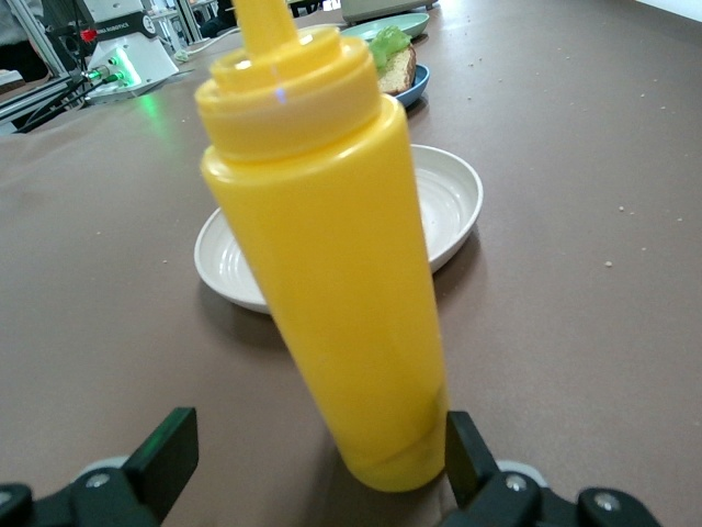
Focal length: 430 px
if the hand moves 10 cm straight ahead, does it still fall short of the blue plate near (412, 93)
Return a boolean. true
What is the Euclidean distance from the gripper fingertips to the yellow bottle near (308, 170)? 0.116 m
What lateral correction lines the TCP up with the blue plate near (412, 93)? right by 0.080 m
